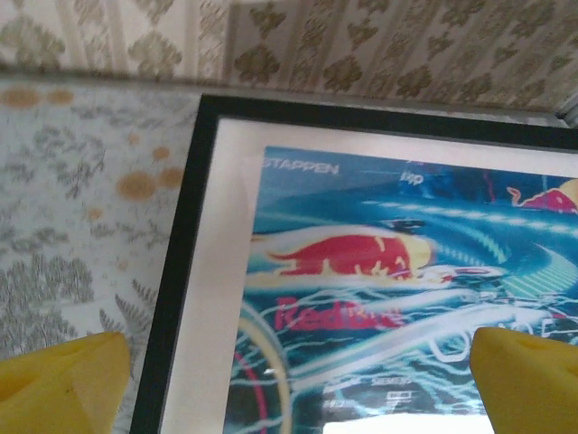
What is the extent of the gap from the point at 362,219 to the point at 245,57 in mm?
333

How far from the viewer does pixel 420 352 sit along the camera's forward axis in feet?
0.878

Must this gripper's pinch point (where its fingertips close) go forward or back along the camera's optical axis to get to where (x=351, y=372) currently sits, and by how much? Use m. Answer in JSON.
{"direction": "forward", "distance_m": 0.171}

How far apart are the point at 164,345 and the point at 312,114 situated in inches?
9.06

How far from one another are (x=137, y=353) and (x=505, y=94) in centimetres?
76.8

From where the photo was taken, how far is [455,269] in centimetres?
28.2

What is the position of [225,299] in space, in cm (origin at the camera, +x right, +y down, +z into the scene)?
(-5.3, 6.5, 28.0)

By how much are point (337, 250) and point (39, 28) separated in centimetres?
43.8

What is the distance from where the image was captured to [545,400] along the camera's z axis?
67mm

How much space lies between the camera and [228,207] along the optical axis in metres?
0.301

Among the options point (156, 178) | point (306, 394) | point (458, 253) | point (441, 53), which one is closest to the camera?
point (306, 394)

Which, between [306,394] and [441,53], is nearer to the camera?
[306,394]

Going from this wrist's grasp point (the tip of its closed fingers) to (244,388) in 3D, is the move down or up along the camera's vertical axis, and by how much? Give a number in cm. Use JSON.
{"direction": "down", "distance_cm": 9.4}

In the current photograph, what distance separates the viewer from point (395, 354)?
0.878ft

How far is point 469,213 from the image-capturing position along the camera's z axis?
0.294 m

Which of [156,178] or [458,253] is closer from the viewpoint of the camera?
[458,253]

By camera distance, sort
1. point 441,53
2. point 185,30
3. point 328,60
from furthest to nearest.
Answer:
1. point 441,53
2. point 328,60
3. point 185,30

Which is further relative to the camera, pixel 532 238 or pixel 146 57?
pixel 146 57

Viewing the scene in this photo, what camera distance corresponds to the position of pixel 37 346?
28.9 centimetres

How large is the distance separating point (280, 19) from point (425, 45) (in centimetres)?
24.2

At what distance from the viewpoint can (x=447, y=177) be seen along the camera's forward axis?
0.302 metres

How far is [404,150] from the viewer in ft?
1.015

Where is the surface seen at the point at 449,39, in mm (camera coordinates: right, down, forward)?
(247, -280, 548)

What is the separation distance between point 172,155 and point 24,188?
0.151 m

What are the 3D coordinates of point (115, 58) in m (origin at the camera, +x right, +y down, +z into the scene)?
(-0.235, -0.211, 0.462)

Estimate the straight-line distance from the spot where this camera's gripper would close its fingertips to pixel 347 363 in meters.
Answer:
0.193

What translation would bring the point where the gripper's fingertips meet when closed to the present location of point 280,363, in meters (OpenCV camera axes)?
(-0.011, 0.076, 0.174)
